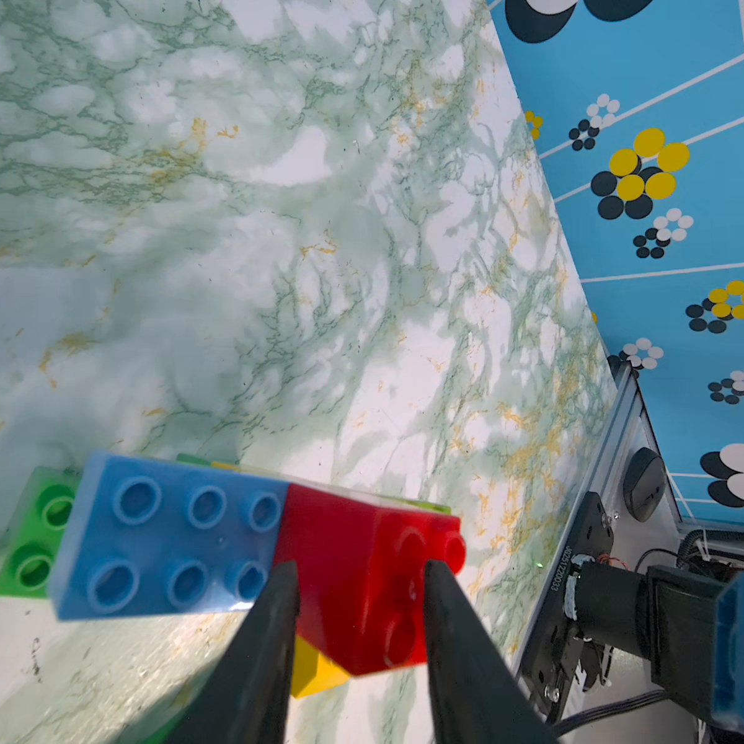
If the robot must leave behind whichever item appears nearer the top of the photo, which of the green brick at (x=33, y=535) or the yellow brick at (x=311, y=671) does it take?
the yellow brick

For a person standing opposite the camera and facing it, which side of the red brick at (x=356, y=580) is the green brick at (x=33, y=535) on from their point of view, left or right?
right

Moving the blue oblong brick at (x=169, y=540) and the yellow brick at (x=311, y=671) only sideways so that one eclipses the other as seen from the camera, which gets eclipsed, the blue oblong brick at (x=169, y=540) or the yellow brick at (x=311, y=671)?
the yellow brick

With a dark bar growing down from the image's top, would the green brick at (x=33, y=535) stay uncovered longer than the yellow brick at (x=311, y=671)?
no

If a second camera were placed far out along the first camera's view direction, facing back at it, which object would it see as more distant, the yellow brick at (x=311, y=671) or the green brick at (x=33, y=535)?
the green brick

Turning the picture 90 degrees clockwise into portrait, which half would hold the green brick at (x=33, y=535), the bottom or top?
top

